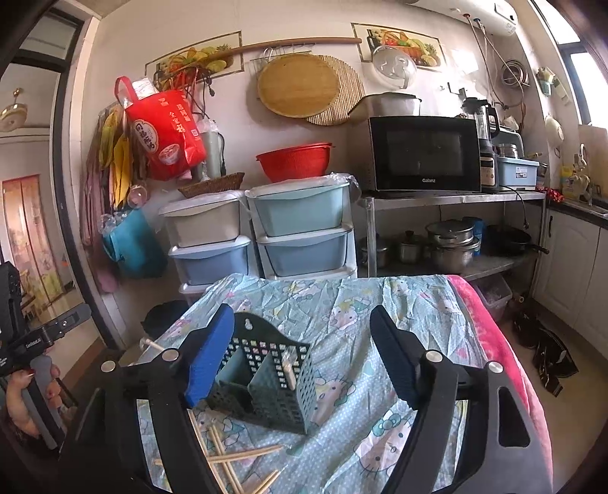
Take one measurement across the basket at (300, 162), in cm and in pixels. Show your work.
Real size ≈ 24.3 cm
Edge pixels: (262, 168), (329, 157)
Apparent size = √((329 - 262)² + (168 - 157)²) = 68 px
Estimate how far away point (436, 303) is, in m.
0.485
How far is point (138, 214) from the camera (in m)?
0.964
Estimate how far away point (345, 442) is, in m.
0.228
